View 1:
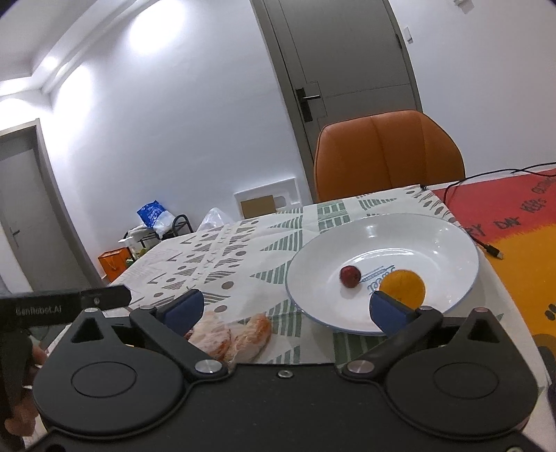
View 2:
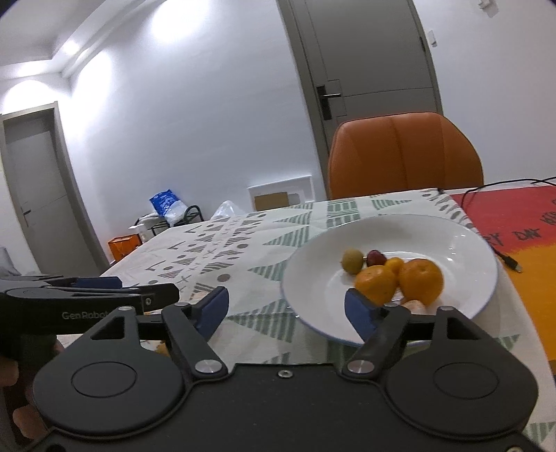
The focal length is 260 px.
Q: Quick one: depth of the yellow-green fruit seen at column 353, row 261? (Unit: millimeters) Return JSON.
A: {"value_mm": 267}
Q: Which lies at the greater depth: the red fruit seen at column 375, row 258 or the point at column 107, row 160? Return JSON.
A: {"value": "point at column 107, row 160"}
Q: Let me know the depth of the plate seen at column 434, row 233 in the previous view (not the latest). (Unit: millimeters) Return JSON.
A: {"value_mm": 274}
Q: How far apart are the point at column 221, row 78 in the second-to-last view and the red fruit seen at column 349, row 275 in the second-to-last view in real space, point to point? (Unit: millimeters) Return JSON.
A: {"value_mm": 1724}
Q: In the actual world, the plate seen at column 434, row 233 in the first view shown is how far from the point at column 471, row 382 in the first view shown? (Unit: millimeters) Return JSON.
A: {"value_mm": 271}
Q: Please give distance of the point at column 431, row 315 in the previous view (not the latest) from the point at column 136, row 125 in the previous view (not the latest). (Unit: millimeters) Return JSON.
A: {"value_mm": 2237}
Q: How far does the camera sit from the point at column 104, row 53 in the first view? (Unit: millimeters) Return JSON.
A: {"value_mm": 1447}
